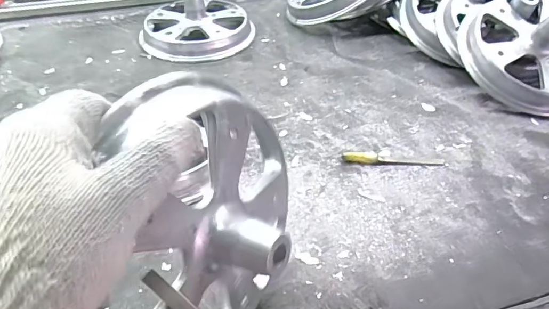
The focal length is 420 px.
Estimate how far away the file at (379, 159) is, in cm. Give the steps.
Edges: (341, 157), (445, 161)
Actual size ≈ 13.1 cm
Size in pixels = sqrt((445 - 341)^2 + (161 - 157)^2) = 104 px
Depth = focal length * actual size / size in pixels = 420 * 13.1 / 104 = 52.9 cm
